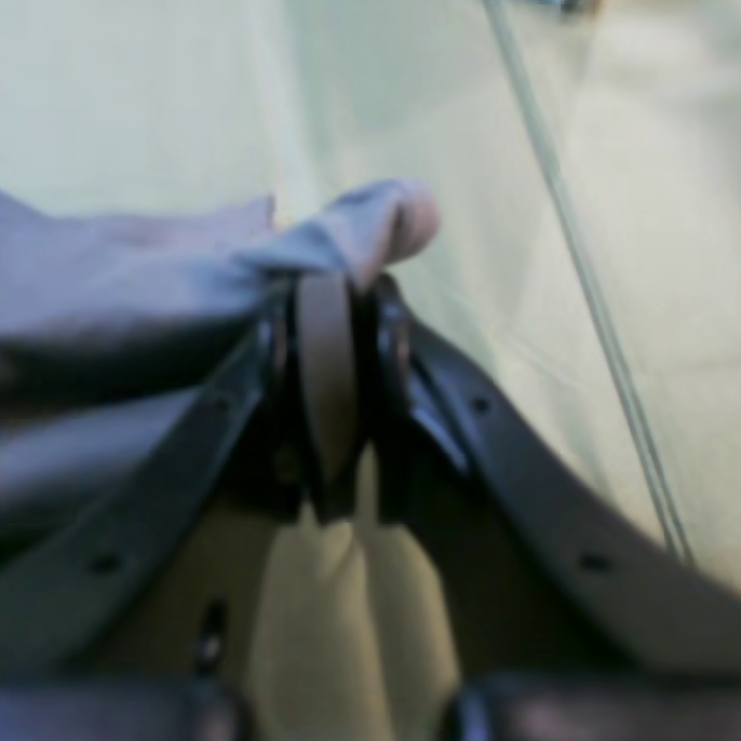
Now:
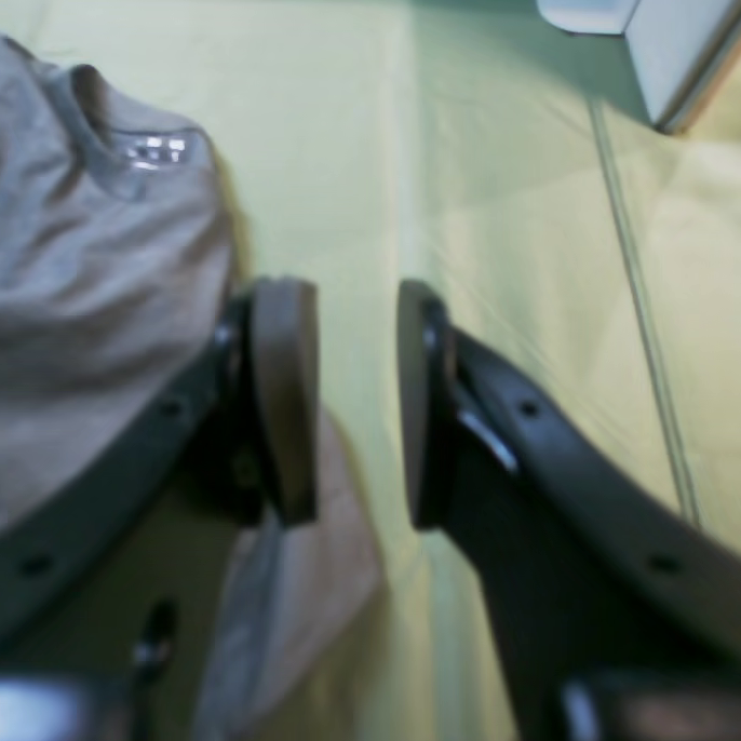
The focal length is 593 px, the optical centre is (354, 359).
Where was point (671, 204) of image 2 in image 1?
[588, 101]
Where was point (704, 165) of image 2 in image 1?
[619, 47]
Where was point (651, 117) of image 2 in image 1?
out of view
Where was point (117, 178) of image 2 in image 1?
moved
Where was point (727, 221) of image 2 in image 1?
[652, 108]
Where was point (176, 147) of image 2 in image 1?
moved
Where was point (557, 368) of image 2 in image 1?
[482, 309]
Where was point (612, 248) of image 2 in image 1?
[528, 162]
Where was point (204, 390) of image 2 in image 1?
on the gripper
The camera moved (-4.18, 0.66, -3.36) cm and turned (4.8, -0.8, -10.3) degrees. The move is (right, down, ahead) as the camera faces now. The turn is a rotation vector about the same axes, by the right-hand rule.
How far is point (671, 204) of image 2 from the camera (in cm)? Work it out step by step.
In image 1: (588, 101)
Lens distortion: small
With the camera's turn undone = (588, 101) rotated by (-4.8, 0.8, 10.3) degrees = (628, 202)
Disparity in x = 628 − 671 = -43 px
Pixels from centre = 628 − 354 = 274 px
Depth = (focal length × move right − pixels from centre × move ahead) / disparity = (593 × (-4.18) − 274 × (-3.36)) / (-43) = (-2478.74 − (-920.64)) / (-43) = -1558.1 / (-43) = 36.2 cm
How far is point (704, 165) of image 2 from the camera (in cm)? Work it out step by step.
In image 1: (619, 47)
Lens distortion: small
With the camera's turn undone = (619, 47) rotated by (-4.8, 0.8, 10.3) degrees = (665, 156)
Disparity in x = 665 − 704 = -39 px
Pixels from centre = 665 − 354 = 311 px
Depth = (focal length × move right − pixels from centre × move ahead) / disparity = (593 × (-4.18) − 311 × (-3.36)) / (-39) = (-2478.74 − (-1044.96)) / (-39) = -1433.78 / (-39) = 36.8 cm
